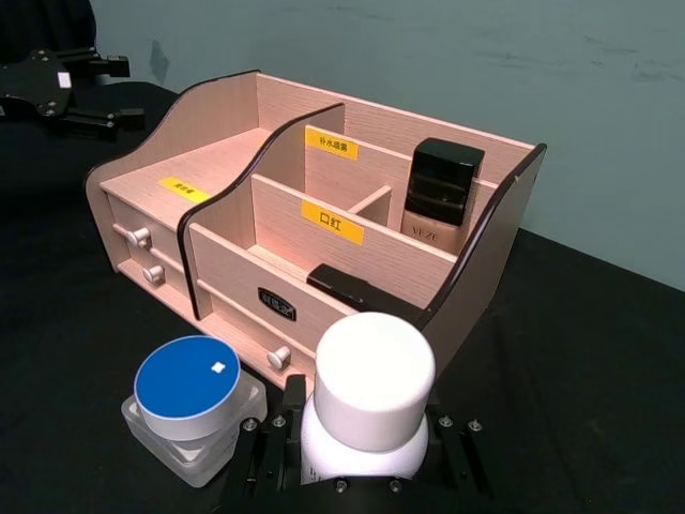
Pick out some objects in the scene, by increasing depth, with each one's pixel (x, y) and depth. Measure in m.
clear plastic box: [196, 462], 0.208 m
white jar with blue lid: [182, 391], 0.212 m
wooden desk organizer: [250, 182], 0.301 m

